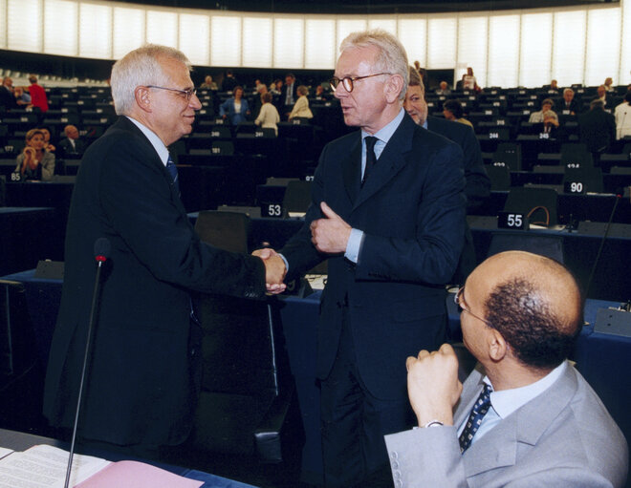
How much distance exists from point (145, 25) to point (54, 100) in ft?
20.3

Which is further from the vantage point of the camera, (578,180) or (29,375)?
(578,180)

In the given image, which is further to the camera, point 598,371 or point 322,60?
point 322,60

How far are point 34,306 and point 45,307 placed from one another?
0.06 metres

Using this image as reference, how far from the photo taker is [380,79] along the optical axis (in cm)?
180

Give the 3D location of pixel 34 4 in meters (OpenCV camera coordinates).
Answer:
(-8.23, -7.04, 18.83)

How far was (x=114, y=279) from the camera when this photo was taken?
1.60m

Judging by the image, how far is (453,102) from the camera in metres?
5.72

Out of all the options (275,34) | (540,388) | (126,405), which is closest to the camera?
(540,388)

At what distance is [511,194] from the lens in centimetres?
478

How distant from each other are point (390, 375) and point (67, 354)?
2.75ft

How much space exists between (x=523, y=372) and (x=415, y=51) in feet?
69.6

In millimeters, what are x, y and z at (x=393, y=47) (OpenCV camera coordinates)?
(222, -561, 1828)

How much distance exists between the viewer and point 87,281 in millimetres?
1576

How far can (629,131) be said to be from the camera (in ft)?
33.7

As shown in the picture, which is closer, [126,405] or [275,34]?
[126,405]

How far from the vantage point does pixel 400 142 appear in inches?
70.4

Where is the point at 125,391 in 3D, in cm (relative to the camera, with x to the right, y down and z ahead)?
(-47, 36, 158)

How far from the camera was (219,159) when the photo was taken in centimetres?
817

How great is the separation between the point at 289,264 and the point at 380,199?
0.46 meters

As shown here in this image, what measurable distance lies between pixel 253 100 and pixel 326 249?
13.4 meters

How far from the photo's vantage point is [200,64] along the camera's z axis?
840 inches

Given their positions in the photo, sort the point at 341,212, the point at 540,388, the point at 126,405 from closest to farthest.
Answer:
1. the point at 540,388
2. the point at 126,405
3. the point at 341,212
